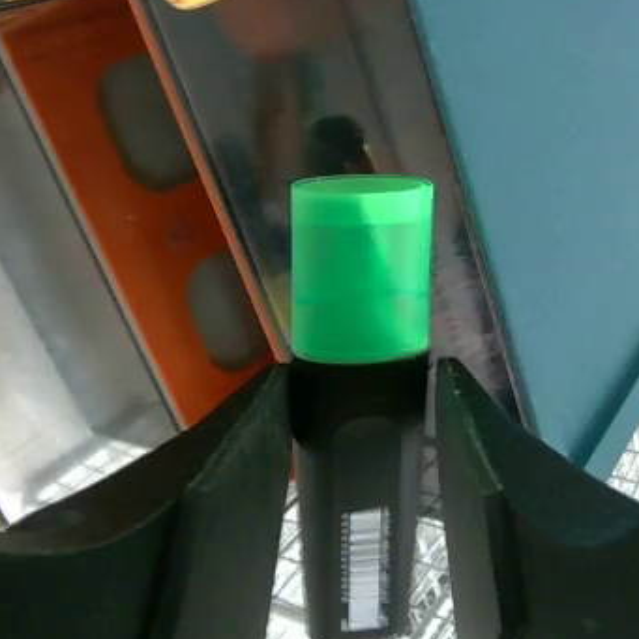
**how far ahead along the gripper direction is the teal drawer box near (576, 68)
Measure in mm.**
83mm.

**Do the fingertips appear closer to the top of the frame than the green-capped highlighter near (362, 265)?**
No.

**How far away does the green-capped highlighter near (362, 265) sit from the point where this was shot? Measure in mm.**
128mm.

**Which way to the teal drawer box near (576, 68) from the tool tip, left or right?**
Right.

